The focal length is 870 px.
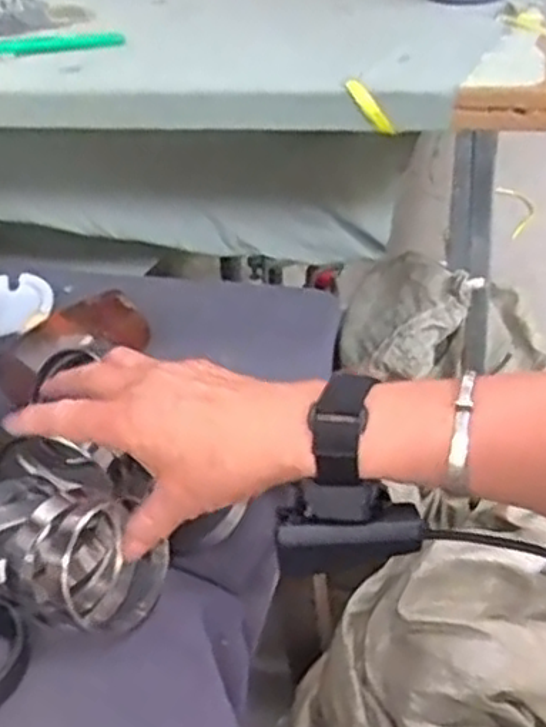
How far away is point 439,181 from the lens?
1788mm

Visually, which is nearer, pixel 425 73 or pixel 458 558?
pixel 458 558

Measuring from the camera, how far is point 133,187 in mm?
739

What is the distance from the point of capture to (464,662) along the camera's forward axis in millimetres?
568

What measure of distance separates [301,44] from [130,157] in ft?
0.652

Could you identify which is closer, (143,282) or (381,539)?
(381,539)

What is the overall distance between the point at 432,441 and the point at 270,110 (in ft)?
0.892

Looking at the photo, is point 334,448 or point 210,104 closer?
point 334,448

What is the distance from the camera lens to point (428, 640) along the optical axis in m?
0.585

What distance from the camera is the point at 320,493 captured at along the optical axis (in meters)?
0.393

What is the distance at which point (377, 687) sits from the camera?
0.609 metres

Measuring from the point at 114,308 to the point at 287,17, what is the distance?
1.100 feet

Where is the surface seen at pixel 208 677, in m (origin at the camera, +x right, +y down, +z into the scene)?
(-0.032, 0.157, 0.425)

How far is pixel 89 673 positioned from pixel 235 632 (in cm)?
7.6

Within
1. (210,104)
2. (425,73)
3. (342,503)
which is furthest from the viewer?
(425,73)

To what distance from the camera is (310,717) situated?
63.3 centimetres

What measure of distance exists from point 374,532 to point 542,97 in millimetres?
297

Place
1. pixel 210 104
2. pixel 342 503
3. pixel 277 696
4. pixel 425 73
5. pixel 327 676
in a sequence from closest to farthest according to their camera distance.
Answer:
pixel 342 503 → pixel 210 104 → pixel 327 676 → pixel 425 73 → pixel 277 696

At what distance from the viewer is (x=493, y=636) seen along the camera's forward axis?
1.907 feet

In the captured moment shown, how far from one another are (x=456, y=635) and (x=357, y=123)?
349 mm

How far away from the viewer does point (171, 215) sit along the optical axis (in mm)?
756

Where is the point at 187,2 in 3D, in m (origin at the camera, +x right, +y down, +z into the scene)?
(-0.075, -0.325, 0.821)

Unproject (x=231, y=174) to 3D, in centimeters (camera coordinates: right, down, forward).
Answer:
(-3.2, -15.0, 71.1)
